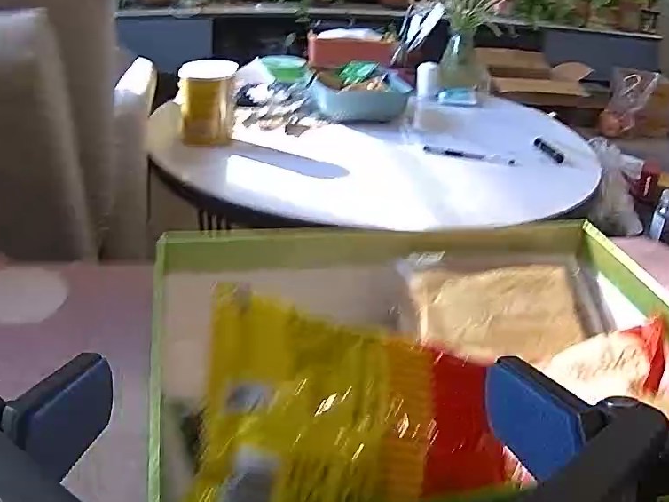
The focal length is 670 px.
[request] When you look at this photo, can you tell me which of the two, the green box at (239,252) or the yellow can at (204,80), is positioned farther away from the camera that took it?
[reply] The yellow can
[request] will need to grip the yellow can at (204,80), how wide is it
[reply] Approx. 0.084 meters
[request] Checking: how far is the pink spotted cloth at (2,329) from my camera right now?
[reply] Approx. 0.396 meters
